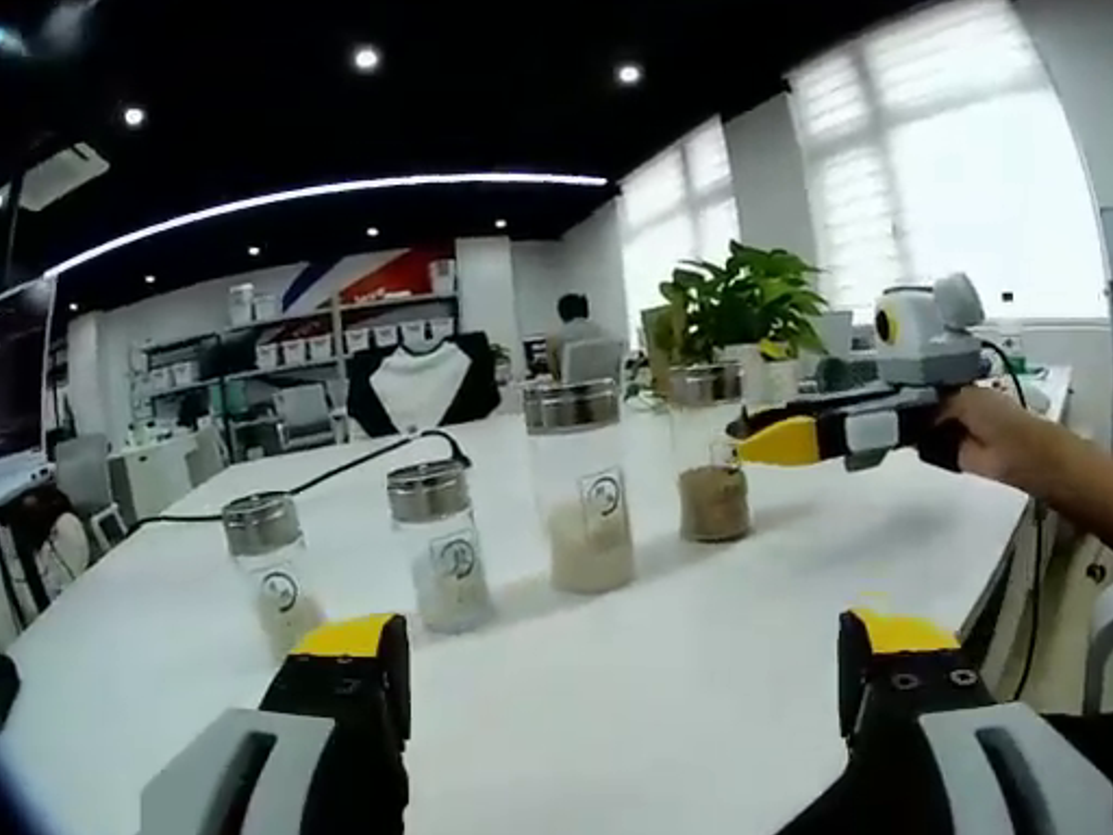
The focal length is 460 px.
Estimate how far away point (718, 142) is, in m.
2.987
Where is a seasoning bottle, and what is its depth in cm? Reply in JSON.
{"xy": [572, 420], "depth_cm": 24.4}
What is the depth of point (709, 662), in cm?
18.3
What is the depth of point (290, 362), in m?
3.986
